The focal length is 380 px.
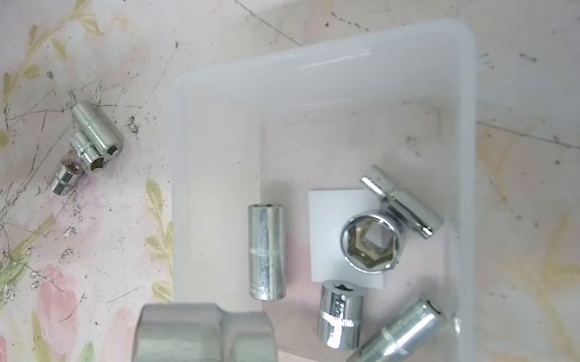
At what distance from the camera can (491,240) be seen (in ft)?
0.617

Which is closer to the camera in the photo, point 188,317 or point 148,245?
point 188,317

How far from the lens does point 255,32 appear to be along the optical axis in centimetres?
22.6

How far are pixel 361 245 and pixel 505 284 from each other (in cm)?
5.9

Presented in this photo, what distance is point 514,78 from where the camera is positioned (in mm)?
184

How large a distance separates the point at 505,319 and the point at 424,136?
0.262 ft

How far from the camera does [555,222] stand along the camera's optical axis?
181 millimetres

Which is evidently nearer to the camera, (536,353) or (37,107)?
(536,353)

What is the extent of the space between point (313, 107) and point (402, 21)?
5.4 cm

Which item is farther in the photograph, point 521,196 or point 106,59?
point 106,59

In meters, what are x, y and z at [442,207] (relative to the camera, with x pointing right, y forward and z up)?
(0.065, 0.193, -0.011)

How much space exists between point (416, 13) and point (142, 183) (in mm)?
190

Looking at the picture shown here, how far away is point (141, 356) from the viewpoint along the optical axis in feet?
0.258

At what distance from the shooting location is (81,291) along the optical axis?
0.947 ft

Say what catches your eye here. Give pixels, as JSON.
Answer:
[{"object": "storage box", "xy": [317, 54]}]

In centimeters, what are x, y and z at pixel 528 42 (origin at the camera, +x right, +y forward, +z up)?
(9.2, 18.2, 5.2)

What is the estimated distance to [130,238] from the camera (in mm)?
267

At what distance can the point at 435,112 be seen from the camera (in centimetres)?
19.4
